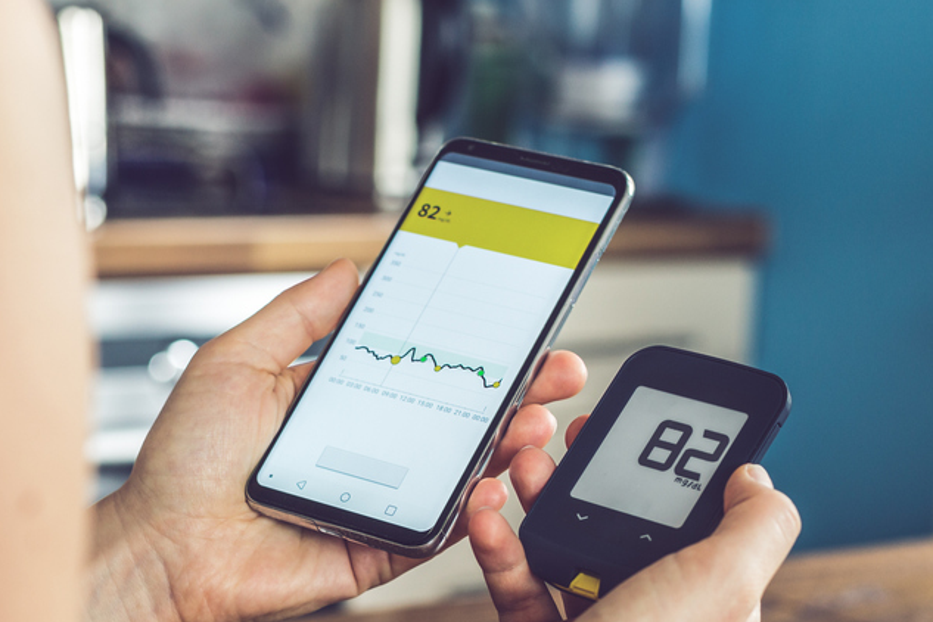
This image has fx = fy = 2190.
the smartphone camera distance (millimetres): 761
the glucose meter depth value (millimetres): 710
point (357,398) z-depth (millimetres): 764
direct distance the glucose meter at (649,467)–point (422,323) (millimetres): 107
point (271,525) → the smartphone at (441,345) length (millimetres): 86
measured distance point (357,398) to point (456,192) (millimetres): 88
